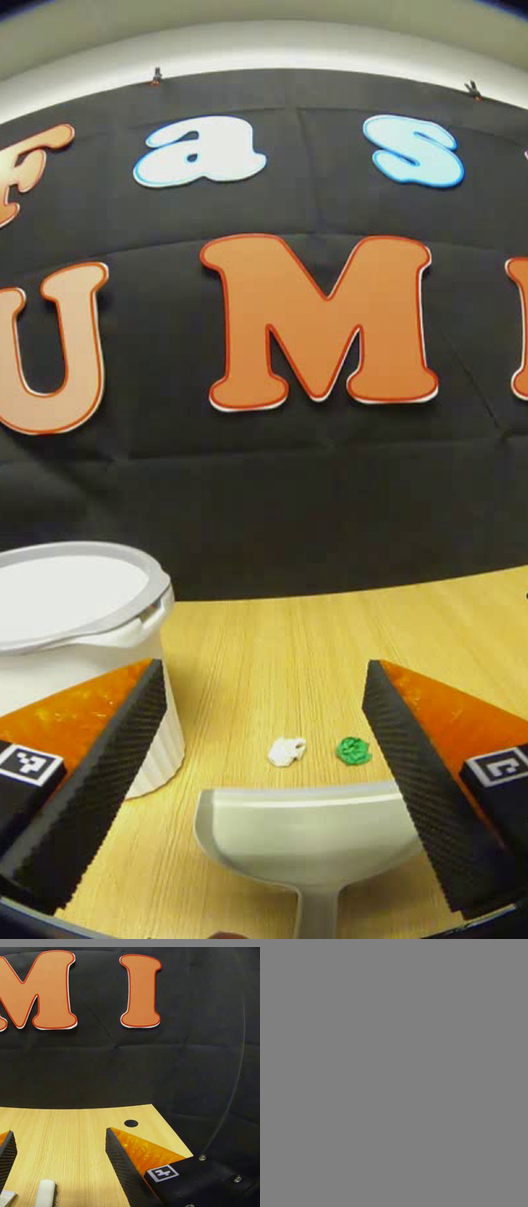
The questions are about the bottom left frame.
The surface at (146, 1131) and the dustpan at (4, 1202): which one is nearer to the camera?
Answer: the dustpan at (4, 1202)
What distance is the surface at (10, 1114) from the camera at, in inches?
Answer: approximately 23.1 inches
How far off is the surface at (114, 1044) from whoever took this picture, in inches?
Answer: approximately 25.7 inches
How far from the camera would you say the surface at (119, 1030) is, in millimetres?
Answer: approximately 638 millimetres
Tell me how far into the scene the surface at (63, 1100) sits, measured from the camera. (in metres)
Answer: approximately 0.677 metres
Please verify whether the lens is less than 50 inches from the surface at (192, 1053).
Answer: yes
